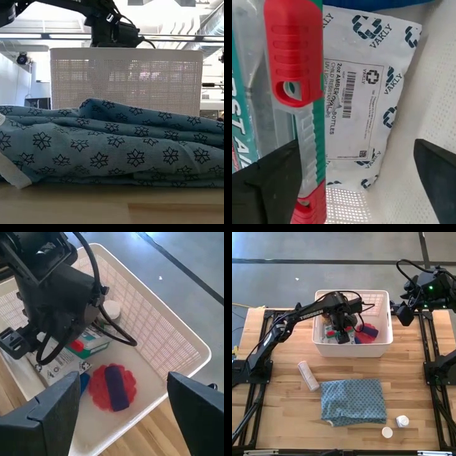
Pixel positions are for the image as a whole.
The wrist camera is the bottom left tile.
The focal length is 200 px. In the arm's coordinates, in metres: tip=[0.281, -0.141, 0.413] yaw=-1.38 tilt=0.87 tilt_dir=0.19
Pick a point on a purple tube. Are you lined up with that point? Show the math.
Purple tube: at (115, 387)
Where the gripper would land if lowered straight down: (112, 439)
Error right in the picture ≈ 0.008 m
Error up in the picture ≈ 0.112 m
Picture right, in the arm's axes = (cos(yaw), sin(yaw)) = (cos(-1.38), sin(-1.38)) = (0.190, -0.982)
Picture up, in the arm's axes = (-sin(yaw), cos(yaw)) = (0.982, 0.190)
Move = error right × picture right + error up × picture up = 0.008 × (0.190, -0.982) + 0.112 × (0.982, 0.190) = (0.112, 0.013) m
Goal = tip + move = (0.281, -0.141) + (0.112, 0.013) = (0.393, -0.128) m
Distance to move = √(0.112² + 0.013²) = 0.113 m
Lined up (within 0.02 m)? 0.113 ≥ 0.02, so no
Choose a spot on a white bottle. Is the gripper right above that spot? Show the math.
White bottle: at (111, 309)
Where the gripper would land if lowered straight down: (112, 439)
Error right in the picture ≈ 0.000 m
Error up in the picture ≈ 0.293 m
Picture right, in the arm's axes = (cos(yaw), sin(yaw)) = (cos(-1.38), sin(-1.38)) = (0.190, -0.982)
Picture up, in the arm's axes = (-sin(yaw), cos(yaw)) = (0.982, 0.190)
Move = error right × picture right + error up × picture up = 0.000 × (0.190, -0.982) + 0.293 × (0.982, 0.190) = (0.288, 0.056) m
Goal = tip + move = (0.281, -0.141) + (0.288, 0.056) = (0.569, -0.085) m
Distance to move = √(0.288² + 0.056²) = 0.293 m
Lined up (within 0.02 m)? 0.293 ≥ 0.02, so no
